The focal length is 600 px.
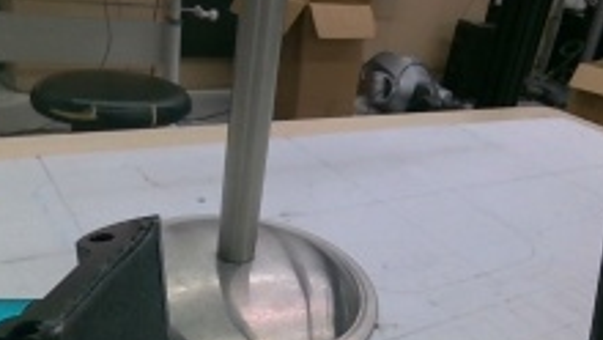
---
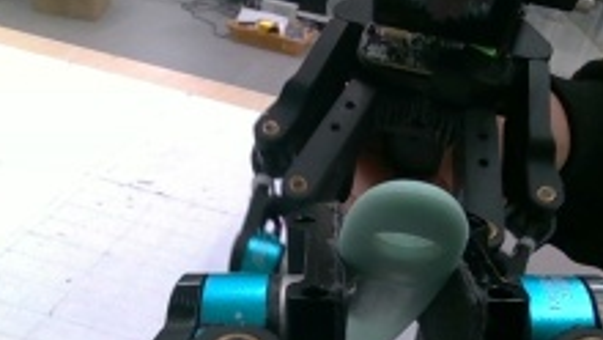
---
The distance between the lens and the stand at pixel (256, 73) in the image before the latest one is 253mm.
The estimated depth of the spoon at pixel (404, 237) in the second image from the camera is 90mm.
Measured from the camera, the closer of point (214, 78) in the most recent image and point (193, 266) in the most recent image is point (193, 266) in the most recent image.
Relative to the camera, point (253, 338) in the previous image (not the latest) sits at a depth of 256mm.
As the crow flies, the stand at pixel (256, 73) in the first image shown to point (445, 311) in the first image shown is 157mm.
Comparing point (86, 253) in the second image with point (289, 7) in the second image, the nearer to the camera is point (86, 253) in the second image.
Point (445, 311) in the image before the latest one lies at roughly 304mm from the camera.
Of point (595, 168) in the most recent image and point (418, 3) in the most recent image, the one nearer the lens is point (418, 3) in the most recent image.
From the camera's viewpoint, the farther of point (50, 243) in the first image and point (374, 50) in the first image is point (374, 50) in the first image.
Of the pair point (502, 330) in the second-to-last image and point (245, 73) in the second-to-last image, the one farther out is point (502, 330) in the second-to-last image.
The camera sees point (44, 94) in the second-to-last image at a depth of 1154mm.
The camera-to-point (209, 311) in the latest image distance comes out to 87mm.
